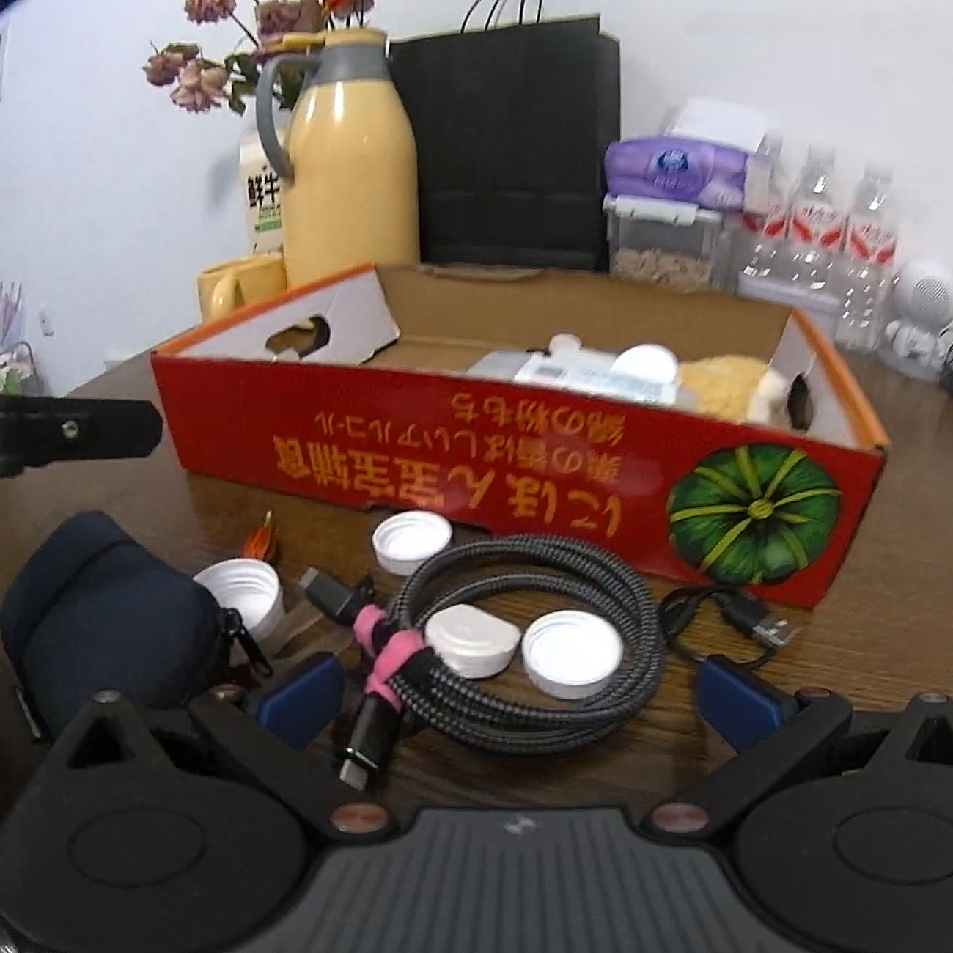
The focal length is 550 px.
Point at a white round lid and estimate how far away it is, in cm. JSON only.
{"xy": [571, 649], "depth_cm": 16.3}
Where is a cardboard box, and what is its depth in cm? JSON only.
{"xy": [375, 418], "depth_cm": 19.9}
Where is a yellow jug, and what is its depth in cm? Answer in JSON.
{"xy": [347, 170], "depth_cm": 39.4}
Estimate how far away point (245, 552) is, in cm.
20.0
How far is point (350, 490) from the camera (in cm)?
22.8
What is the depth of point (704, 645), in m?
0.178
